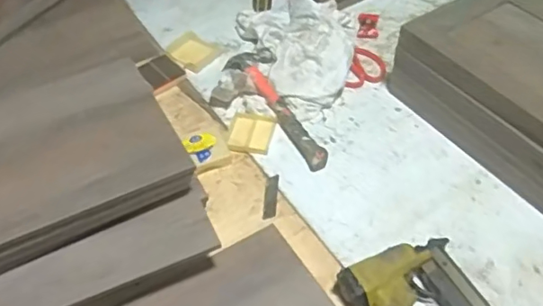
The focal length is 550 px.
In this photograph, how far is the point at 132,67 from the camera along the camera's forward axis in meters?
0.78

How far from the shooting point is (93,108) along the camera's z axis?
2.380 ft

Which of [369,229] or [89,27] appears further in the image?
[89,27]

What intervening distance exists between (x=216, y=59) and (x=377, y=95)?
0.933 feet

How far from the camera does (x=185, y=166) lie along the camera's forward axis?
652 mm

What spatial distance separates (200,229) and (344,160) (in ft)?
0.82

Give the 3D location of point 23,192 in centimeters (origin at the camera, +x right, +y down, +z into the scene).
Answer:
(-27.8, 4.4, 61.6)

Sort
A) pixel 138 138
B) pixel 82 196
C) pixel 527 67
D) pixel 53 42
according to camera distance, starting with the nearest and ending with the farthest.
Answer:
pixel 82 196
pixel 138 138
pixel 527 67
pixel 53 42

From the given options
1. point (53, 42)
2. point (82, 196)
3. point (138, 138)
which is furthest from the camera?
point (53, 42)

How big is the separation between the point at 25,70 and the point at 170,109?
0.26m

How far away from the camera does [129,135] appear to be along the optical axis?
0.69 metres

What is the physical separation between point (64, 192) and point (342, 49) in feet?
1.62

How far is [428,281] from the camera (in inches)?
25.67

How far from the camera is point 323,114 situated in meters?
0.87

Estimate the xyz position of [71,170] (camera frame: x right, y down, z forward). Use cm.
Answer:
(-23.3, 2.0, 63.9)

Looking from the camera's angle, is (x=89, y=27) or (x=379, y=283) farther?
(x=89, y=27)

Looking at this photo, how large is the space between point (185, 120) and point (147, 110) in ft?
0.48

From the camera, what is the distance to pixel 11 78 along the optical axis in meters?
0.90

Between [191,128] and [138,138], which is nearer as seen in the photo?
[138,138]

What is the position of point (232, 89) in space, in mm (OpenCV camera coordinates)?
(-61, -99, 858)

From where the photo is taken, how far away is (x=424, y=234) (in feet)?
2.31

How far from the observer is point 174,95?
0.91 meters

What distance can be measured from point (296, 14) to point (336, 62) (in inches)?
5.33
